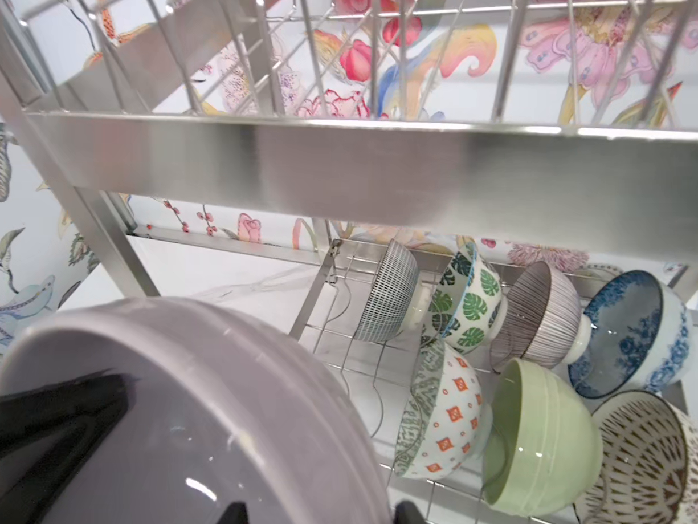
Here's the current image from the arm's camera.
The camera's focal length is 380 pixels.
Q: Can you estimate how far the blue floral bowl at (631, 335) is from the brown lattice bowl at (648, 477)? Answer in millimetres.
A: 148 millimetres
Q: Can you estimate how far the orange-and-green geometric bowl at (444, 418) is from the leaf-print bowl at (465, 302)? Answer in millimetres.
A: 111 millimetres
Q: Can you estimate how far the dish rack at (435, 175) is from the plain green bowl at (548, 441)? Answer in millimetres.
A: 233 millimetres
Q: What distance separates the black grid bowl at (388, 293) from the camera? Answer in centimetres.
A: 37.7 centimetres
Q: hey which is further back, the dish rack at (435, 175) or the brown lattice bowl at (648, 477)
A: the brown lattice bowl
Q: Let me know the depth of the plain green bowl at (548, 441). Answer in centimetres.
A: 25.6 centimetres
